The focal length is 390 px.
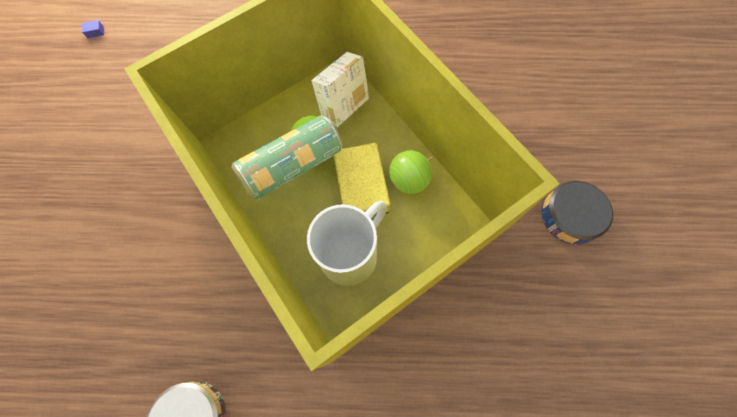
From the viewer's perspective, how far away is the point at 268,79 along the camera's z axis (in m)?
0.590

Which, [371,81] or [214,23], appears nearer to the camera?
[214,23]

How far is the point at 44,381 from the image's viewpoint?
0.498 meters

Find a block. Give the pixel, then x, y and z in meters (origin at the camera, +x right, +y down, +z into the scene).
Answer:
[92, 29], at (-0.478, -0.311, 0.670)

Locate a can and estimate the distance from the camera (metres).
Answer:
[288, 157], 0.466 metres

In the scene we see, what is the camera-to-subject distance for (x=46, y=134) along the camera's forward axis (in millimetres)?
619

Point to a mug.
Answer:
(346,241)

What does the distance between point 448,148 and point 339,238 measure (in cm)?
19.6

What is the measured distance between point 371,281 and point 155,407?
29.7 centimetres

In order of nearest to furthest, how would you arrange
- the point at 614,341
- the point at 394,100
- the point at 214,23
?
the point at 214,23
the point at 614,341
the point at 394,100

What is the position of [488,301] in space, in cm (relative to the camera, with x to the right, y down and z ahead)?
(16.2, 12.4, 51.9)

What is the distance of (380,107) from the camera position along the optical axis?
0.619 m

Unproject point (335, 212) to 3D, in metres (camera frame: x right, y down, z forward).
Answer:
(-0.040, 0.005, 0.463)

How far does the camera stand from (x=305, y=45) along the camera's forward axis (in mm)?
582

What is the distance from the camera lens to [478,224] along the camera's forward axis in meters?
0.551

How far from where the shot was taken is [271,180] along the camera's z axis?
0.463 metres

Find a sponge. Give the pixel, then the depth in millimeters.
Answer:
(361, 177), 541 millimeters

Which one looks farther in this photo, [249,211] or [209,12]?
[209,12]

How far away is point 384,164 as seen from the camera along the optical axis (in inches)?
23.05

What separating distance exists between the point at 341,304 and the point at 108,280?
33.0 cm

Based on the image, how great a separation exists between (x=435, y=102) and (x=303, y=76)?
257mm
